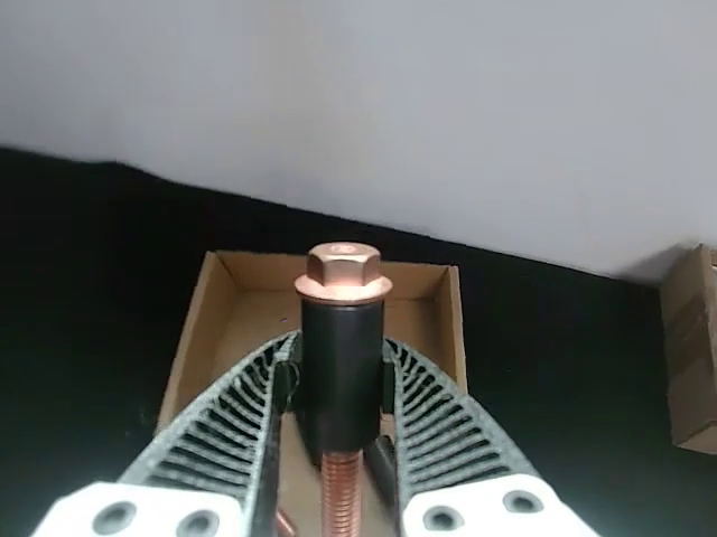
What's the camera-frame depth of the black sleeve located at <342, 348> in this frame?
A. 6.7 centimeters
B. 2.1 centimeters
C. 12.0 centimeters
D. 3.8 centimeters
C. 12.0 centimeters
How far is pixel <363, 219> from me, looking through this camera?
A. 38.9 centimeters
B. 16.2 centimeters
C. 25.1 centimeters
A. 38.9 centimeters
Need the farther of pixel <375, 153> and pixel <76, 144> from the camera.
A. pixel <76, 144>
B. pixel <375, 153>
A. pixel <76, 144>
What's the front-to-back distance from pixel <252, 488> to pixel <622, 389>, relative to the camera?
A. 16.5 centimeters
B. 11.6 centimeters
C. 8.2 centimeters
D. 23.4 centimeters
D. 23.4 centimeters
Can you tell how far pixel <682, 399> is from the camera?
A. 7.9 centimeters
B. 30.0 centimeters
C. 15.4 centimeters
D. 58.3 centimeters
B. 30.0 centimeters
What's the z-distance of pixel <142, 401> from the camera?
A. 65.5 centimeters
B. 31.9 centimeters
B. 31.9 centimeters
